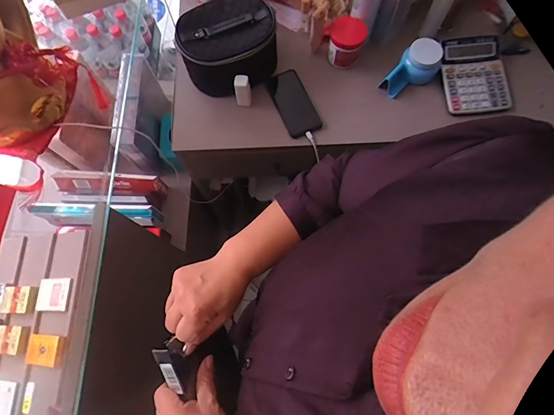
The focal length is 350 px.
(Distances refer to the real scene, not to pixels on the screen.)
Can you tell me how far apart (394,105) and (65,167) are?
3.088 feet

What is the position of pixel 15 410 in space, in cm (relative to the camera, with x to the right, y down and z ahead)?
(-52.1, 40.6, 69.1)

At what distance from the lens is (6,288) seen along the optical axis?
0.784 m

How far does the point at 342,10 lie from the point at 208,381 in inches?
31.48

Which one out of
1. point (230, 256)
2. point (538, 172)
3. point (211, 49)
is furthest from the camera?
point (211, 49)

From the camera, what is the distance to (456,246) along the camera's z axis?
0.223 meters

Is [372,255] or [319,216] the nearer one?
[372,255]

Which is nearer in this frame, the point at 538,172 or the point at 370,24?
the point at 538,172

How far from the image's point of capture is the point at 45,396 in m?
0.690

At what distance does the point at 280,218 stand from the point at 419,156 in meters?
0.198

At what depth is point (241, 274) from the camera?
0.426 meters

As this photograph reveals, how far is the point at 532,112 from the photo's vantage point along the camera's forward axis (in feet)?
2.533

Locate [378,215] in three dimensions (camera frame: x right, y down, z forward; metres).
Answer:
(0.090, 0.007, 0.306)

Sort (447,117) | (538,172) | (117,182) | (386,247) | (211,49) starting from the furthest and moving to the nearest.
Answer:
(117,182)
(447,117)
(211,49)
(386,247)
(538,172)

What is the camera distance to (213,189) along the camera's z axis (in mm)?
1101

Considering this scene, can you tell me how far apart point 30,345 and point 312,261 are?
67.7 centimetres

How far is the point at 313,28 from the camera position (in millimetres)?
773

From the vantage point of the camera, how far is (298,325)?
30.9cm

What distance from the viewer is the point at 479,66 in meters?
0.794

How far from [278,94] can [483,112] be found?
1.545 feet

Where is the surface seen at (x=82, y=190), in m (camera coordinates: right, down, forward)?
(-0.533, -0.048, 0.951)

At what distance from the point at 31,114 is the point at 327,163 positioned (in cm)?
46.7

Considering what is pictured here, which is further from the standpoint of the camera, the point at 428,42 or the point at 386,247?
the point at 428,42
